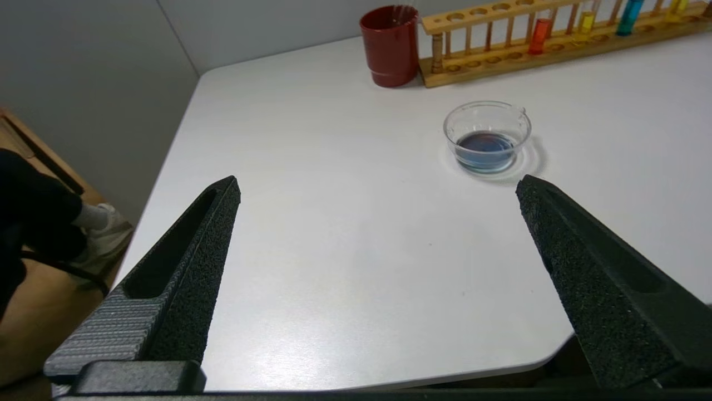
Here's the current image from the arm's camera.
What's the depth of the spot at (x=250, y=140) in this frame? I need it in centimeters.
50.9cm.

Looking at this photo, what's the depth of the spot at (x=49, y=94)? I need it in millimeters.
735mm.

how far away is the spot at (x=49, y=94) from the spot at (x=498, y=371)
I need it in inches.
36.9in.

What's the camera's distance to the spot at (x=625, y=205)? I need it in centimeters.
32.4cm.

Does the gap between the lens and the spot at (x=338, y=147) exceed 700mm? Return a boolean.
False

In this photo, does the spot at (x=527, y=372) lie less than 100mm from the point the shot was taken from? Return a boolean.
False

